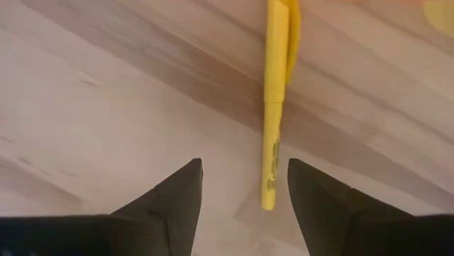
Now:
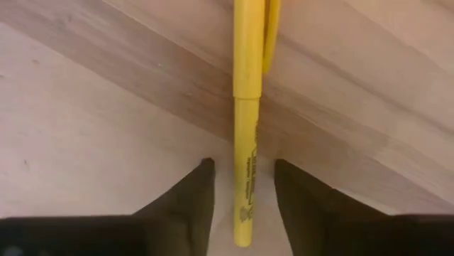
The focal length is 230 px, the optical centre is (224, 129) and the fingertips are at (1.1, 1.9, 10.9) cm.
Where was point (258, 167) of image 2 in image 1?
[280, 150]
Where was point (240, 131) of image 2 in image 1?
[268, 125]
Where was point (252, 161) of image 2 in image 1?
[277, 145]
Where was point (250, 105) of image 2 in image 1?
[276, 106]
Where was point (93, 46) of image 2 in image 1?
[164, 64]
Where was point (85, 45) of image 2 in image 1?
[158, 64]
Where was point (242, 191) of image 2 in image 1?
[268, 166]
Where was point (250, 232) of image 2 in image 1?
[273, 199]
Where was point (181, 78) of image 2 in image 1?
[226, 86]
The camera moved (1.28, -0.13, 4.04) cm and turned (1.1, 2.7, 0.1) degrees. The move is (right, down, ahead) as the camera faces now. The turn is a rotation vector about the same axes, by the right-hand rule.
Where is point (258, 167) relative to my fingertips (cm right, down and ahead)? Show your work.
In image 1: (280, 150)
Lens distortion: small
Corrected for the turn = (280, 150) rotated by (-1.1, -2.7, -0.1) degrees = (269, 154)
Shift in y = 154 − 167 = -13 px
Pixels from centre = 154 − 129 = 25 px
Depth = (focal length × move down − pixels from centre × move ahead) ÷ shift = (230 × (-0.13) − 25 × 4.04) ÷ (-13) = (-29.9 − 101) ÷ (-13) = -130.9 ÷ (-13) = 10.1 cm
Right of the camera = (x − centre x) × depth ÷ focal length = (258 − 224) × 10.1 ÷ 230 = 1.5 cm
Down from the camera = (y − centre y) × depth ÷ focal length = (167 − 129) × 10.1 ÷ 230 = 1.7 cm
From the fingertips = (right, down, depth) − fingertips = (1.5, 1.7, 10.1) − (1.1, 1.9, 10.9) = (0.4, -0.2, -0.8) cm
Is that point where the fingertips would close? yes
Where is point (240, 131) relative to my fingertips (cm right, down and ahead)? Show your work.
In image 1: (268, 125)
Lens distortion: small
Corrected for the turn = (268, 125) rotated by (-1.1, -2.7, -0.1) degrees = (257, 129)
Shift in x = 257 − 240 = 17 px
Pixels from centre = 257 − 224 = 33 px
Depth = (focal length × move right − pixels from centre × move ahead) ÷ shift = (230 × 1.28 − 33 × 4.04) ÷ 17 = (294.4 − 133.32) ÷ 17 = 161.08 ÷ 17 = 9.5 cm
Right of the camera = (x − centre x) × depth ÷ focal length = (240 − 224) × 9.5 ÷ 230 = 0.7 cm
Down from the camera = (y − centre y) × depth ÷ focal length = (131 − 129) × 9.5 ÷ 230 = 0.1 cm
From the fingertips = (right, down, depth) − fingertips = (0.7, 0.1, 9.5) − (1.1, 1.9, 10.9) = (-0.4, -1.8, -1.4) cm
Is that point where the fingertips would close? no
